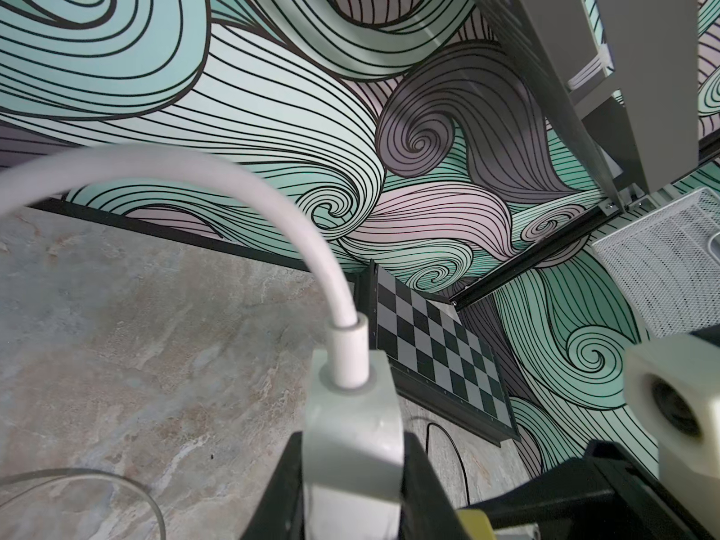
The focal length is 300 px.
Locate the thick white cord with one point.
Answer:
(251, 187)

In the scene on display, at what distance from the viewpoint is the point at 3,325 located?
0.696 feet

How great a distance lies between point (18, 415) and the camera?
0.195 metres

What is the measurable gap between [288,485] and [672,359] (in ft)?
0.452

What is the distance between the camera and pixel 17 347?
0.693ft

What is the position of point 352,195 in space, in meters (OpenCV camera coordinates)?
(-0.012, -0.096, 0.424)

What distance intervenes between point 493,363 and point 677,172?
426 mm

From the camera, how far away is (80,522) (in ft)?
0.619

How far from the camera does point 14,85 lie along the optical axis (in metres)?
0.234

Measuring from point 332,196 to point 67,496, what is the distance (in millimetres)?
358

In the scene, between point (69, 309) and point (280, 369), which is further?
point (280, 369)

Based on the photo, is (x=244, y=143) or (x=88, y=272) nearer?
(x=88, y=272)

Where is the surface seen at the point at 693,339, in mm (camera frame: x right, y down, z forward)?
(125, 24, 118)

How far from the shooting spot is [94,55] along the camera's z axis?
23.6cm

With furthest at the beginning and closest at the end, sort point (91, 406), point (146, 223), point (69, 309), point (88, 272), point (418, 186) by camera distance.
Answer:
1. point (418, 186)
2. point (146, 223)
3. point (88, 272)
4. point (69, 309)
5. point (91, 406)

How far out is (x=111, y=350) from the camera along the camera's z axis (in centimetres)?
24.8

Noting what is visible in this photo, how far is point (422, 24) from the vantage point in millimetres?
283

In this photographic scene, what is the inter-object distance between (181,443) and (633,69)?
388mm
